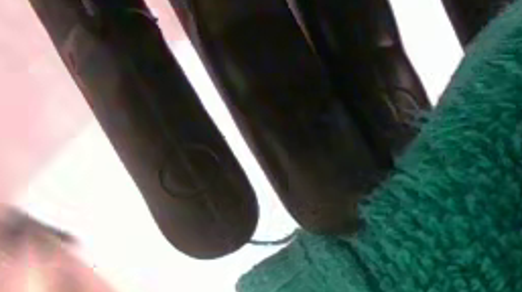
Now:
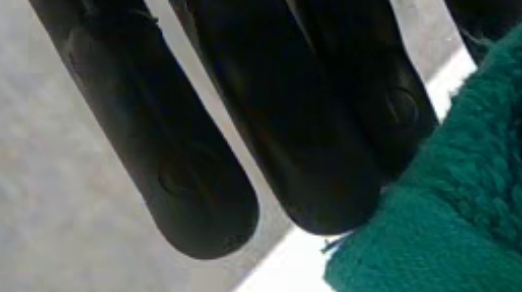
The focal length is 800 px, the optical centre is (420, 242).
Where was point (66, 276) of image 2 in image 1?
out of view
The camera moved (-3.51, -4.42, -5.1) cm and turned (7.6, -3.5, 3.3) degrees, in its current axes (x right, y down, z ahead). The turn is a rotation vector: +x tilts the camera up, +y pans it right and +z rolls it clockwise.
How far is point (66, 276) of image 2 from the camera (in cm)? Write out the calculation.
In image 1: out of view, so can't triangulate
Depth ~ 64.8 cm
